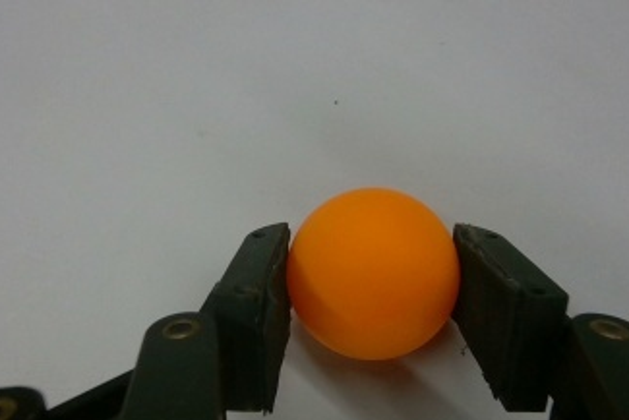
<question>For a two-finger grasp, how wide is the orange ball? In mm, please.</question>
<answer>35</answer>
